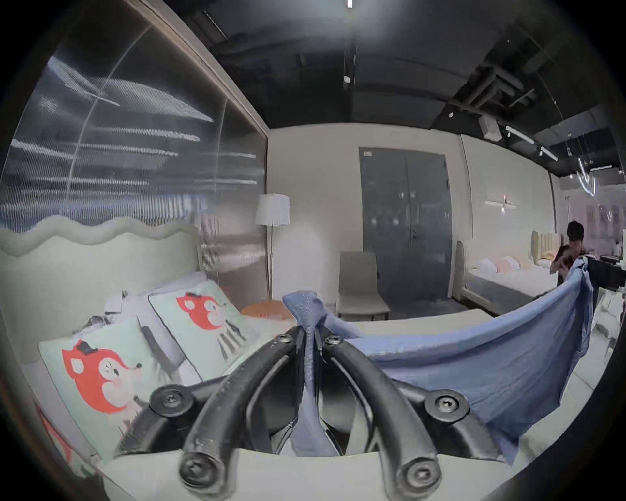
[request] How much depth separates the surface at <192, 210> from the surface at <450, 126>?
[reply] 1.00 meters
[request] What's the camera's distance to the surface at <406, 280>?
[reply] 2.50 meters
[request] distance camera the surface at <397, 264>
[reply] 2.50 meters
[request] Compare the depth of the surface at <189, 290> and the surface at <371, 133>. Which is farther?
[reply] the surface at <371, 133>
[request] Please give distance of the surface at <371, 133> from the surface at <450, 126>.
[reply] 1.58 meters
